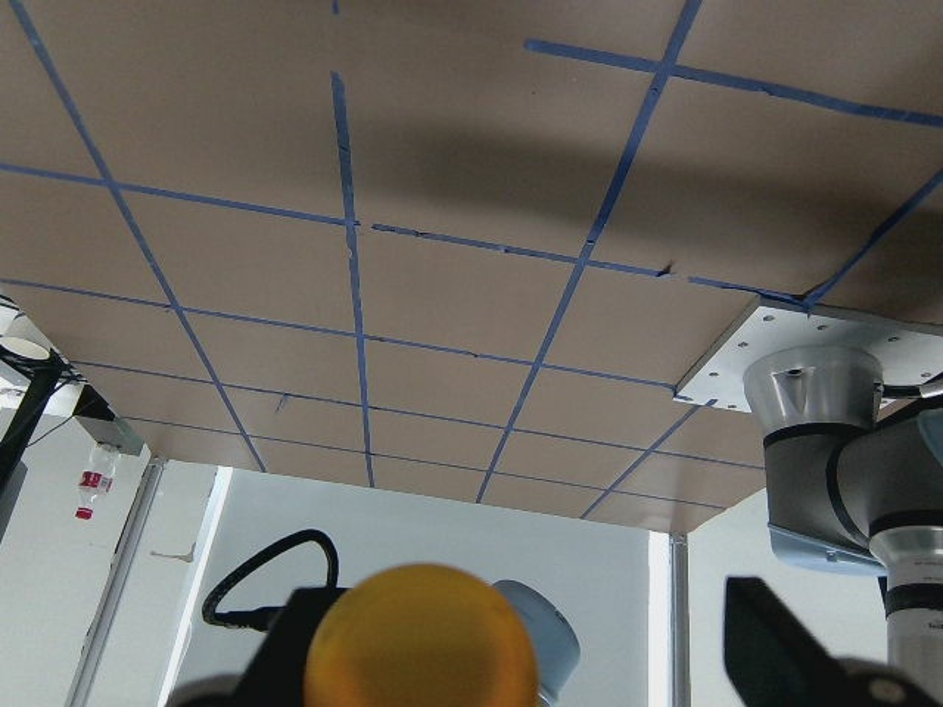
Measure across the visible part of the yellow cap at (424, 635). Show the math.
Real span ≈ 3.7 cm
Endpoints: (316, 635), (526, 635)
Apparent span = 526 − 316 = 210 px
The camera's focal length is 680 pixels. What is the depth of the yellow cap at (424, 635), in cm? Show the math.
Depth = focal length × real span / apparent span = 680 × 3.7 / 210 = 12.0 cm
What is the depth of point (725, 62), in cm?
47.5
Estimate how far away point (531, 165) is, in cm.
58.4
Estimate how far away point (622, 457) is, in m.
1.18
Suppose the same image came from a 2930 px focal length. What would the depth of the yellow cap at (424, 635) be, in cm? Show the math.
Depth = focal length × real span / apparent span = 2930 × 3.7 / 210 = 51.6 cm
